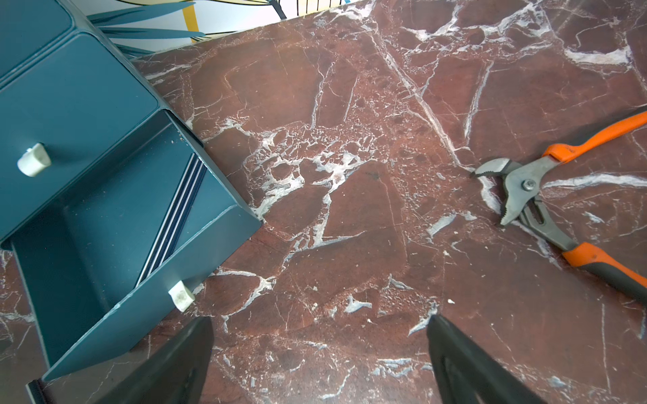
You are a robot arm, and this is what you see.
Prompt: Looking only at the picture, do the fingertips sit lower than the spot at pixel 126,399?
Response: nope

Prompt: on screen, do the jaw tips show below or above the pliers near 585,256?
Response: below

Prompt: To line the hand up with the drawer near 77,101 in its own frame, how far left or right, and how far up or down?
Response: 19 centimeters left, then 7 centimeters up

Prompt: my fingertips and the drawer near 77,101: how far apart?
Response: 24 centimeters

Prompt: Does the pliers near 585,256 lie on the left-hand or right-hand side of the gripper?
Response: right

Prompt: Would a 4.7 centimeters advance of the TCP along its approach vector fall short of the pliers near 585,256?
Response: yep

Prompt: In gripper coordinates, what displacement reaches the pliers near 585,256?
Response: 22 centimeters right, then 4 centimeters down, then 9 centimeters forward

